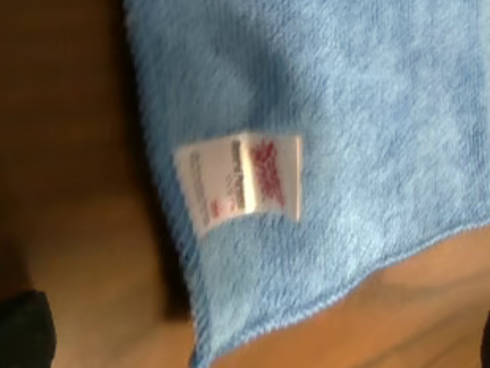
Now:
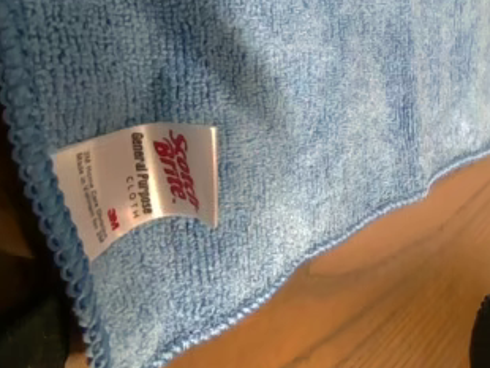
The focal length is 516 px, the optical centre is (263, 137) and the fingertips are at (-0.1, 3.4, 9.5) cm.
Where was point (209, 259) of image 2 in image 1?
[291, 254]
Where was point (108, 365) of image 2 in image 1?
[207, 325]
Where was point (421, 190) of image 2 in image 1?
out of view
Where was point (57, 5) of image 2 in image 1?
[182, 38]
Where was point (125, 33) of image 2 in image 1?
[229, 61]
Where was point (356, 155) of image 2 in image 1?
[426, 176]
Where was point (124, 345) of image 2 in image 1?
[219, 313]
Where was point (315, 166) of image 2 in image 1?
[386, 183]
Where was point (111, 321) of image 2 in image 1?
[211, 290]
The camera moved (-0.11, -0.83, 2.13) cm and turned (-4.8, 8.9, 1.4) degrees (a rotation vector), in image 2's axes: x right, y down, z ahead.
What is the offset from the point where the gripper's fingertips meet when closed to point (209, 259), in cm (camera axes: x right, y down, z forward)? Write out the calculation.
Same point in image 1: (291, 254)
Lens distortion: small
Corrected for the turn = (291, 254) rotated by (4.8, -8.9, -1.4) degrees = (213, 210)
Shift in y = 210 - 259 = -49 px
Pixels from centre = 210 - 137 = 73 px
Depth = (focal length * move down - pixels from centre * move ahead) / shift = (516 * (-0.83) - 73 * 2.13) / (-49) = (-428.28 - 155.49) / (-49) = -583.77 / (-49) = 11.9 cm
Right of the camera = (x - centre x) * depth / focal length = (209 - 263) * 11.9 / 516 = -1.2 cm
Down from the camera = (y - centre y) * depth / focal length = (259 - 137) * 11.9 / 516 = 2.8 cm
Offset = (right, down, depth) - fingertips = (-1.2, 2.8, 11.9) - (-0.1, 3.4, 9.5) = (-1.1, -0.6, 2.4) cm
Between the fingers? no
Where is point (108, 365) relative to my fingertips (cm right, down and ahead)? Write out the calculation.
Same point in image 1: (207, 325)
Lens distortion: small
Corrected for the turn = (207, 325) rotated by (4.8, -8.9, -1.4) degrees = (131, 284)
Shift in y = 284 - 365 = -81 px
Pixels from centre = 284 - 137 = 147 px
Depth = (focal length * move down - pixels from centre * move ahead) / shift = (516 * (-0.83) - 147 * 2.13) / (-81) = (-428.28 - 313.11) / (-81) = -741.39 / (-81) = 9.2 cm
Right of the camera = (x - centre x) * depth / focal length = (108 - 263) * 9.2 / 516 = -2.8 cm
Down from the camera = (y - centre y) * depth / focal length = (365 - 137) * 9.2 / 516 = 4.1 cm
Offset = (right, down, depth) - fingertips = (-2.8, 4.1, 9.2) - (-0.1, 3.4, 9.5) = (-2.7, 0.7, -0.3) cm
Between the fingers? maybe
